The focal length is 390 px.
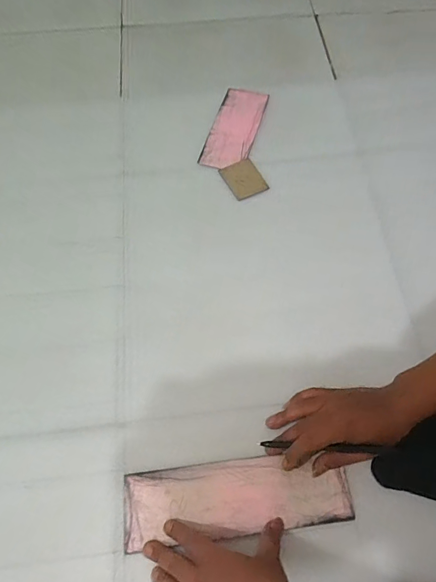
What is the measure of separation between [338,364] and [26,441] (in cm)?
39.5

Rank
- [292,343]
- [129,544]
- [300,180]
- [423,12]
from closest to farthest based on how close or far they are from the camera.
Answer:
[129,544] → [292,343] → [300,180] → [423,12]

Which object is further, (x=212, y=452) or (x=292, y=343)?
(x=292, y=343)

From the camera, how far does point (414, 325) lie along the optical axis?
20.00 inches

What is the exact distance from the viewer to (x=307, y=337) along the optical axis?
51.9cm

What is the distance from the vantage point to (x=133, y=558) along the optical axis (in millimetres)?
397

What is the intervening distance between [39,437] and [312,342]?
36.1 centimetres

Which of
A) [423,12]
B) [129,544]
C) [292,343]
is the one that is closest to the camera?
[129,544]

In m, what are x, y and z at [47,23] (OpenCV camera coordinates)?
(-0.331, -0.521, 0.856)

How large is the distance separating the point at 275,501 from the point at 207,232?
0.372 meters

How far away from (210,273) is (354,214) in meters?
0.250

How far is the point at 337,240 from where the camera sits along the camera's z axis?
0.597 meters

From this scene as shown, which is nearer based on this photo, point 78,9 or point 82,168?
point 82,168

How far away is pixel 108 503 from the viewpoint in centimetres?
42.7

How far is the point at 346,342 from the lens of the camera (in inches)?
20.09

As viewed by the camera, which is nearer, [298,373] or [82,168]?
[298,373]

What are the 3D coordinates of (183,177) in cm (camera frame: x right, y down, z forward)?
(-5.1, -17.5, 64.3)

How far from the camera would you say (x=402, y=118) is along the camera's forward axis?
0.714 m

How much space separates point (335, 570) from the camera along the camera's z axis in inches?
14.97

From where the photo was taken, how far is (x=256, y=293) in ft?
1.802

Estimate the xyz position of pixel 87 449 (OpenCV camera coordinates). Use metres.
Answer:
(-0.154, 0.189, 0.462)

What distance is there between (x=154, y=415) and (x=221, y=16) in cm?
81.7

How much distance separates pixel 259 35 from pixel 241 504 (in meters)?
0.808
